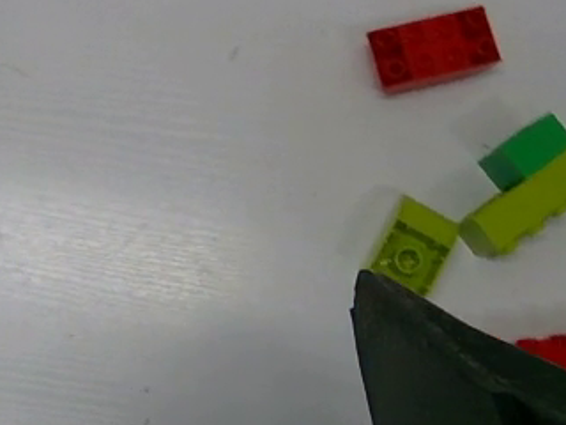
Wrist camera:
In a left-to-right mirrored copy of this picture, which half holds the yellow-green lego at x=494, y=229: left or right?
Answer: left
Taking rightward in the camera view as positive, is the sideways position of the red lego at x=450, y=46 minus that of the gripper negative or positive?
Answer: positive
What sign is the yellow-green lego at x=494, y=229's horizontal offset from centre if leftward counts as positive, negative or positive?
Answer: negative
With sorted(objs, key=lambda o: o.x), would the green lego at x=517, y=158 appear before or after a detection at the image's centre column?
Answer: after
